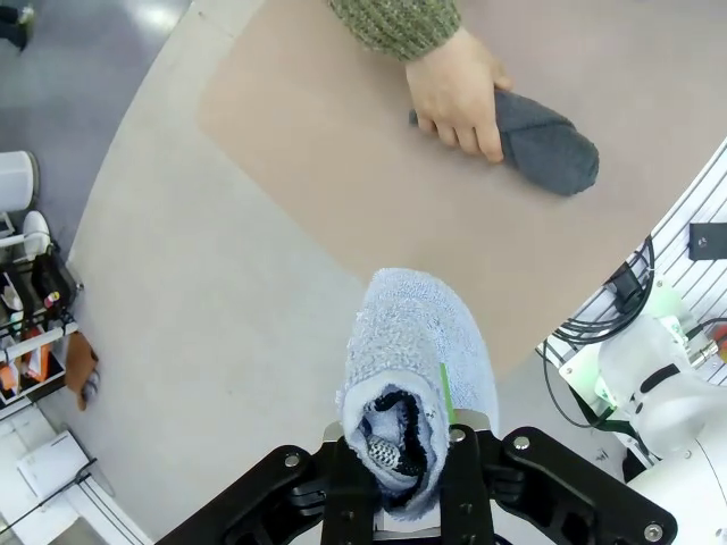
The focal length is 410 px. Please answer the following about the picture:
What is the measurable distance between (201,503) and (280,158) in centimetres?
237.6

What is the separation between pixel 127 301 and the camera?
1894 millimetres

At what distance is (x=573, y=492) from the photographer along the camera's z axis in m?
0.079

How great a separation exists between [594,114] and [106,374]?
2.618m

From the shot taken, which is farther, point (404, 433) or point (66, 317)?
point (66, 317)

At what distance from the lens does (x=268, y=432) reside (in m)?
1.779

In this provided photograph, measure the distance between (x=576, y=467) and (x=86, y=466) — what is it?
11.419ft

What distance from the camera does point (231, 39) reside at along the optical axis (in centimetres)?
140.6

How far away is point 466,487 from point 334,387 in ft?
5.178

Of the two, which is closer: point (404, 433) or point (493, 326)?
point (404, 433)

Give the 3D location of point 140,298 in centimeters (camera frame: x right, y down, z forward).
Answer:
(-110.0, 10.6, 185.5)

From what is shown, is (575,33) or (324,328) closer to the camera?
(575,33)

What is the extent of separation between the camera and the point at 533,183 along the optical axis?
1.478ft

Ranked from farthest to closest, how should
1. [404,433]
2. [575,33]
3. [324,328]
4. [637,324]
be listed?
1. [324,328]
2. [637,324]
3. [575,33]
4. [404,433]

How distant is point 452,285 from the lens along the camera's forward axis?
1.665ft

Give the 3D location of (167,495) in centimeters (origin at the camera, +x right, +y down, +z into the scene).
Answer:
(-127.0, 143.9, 223.5)

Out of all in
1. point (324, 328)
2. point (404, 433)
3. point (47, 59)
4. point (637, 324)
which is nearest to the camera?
point (404, 433)

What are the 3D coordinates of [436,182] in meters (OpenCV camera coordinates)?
(0.093, -0.115, 0.487)

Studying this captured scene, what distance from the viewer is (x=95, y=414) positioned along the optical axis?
2.288 meters

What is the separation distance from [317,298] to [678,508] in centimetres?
136.6

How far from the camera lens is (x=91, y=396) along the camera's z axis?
88.63 inches

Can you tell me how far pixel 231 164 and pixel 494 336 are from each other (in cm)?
133.0

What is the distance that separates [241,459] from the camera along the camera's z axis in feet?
6.198
